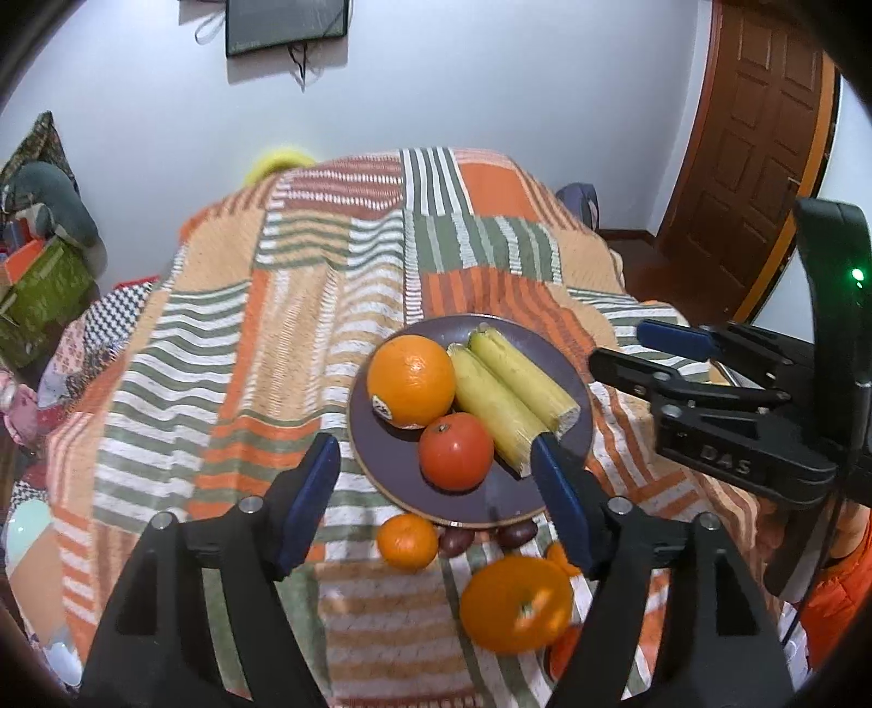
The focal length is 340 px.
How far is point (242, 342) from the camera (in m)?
0.292
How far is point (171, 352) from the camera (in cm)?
25.8
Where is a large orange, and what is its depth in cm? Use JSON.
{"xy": [515, 605], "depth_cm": 12.9}
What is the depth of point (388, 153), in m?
0.525
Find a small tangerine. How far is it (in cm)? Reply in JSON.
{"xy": [407, 542], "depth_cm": 16.7}
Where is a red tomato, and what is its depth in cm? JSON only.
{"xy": [455, 451], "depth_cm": 19.5}
